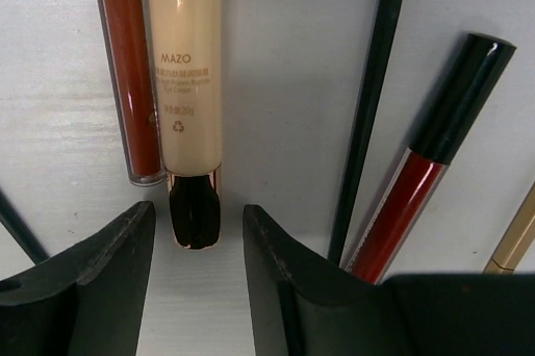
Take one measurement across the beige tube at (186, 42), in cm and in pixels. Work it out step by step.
Real size ≈ 1.8 cm
Endpoints: (153, 42), (220, 42)
Size in the image = 220 − 153 = 67 px
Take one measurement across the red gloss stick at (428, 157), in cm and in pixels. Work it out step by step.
Real size ≈ 1.2 cm
Endpoints: (410, 147), (446, 166)
Size in the image = √((446 − 410)² + (166 − 147)²) = 41 px
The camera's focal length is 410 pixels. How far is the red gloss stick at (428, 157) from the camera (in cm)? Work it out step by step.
Depth = focal length × real size / size in the image = 410 × 1.2 / 41 = 12.0 cm
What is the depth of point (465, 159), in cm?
13.9
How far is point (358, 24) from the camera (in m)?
0.119
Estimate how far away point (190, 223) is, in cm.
13.4
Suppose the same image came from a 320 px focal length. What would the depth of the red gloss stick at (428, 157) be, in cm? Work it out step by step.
Depth = focal length × real size / size in the image = 320 × 1.2 / 41 = 9.4 cm
